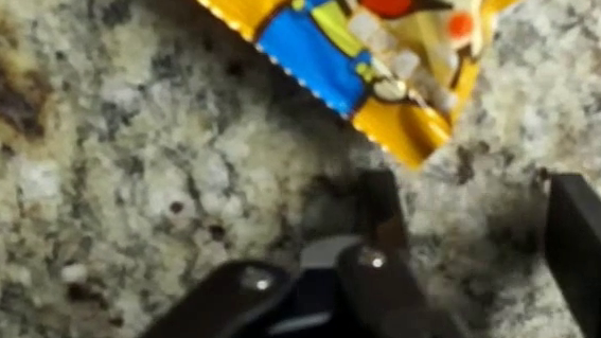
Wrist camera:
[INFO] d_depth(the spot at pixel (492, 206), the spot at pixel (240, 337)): 6.5 cm
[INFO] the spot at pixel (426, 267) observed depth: 17.5 cm
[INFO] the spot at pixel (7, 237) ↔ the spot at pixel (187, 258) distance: 3.7 cm
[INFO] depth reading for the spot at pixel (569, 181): 16.2 cm
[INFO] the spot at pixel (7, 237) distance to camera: 16.8 cm
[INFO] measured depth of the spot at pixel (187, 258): 17.1 cm
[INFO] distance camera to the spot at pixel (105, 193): 16.7 cm
